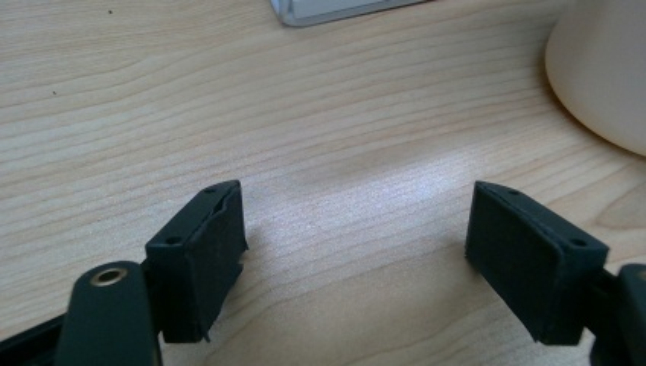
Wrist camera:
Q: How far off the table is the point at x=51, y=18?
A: about 0.0 cm
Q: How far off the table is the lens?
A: about 10.3 cm
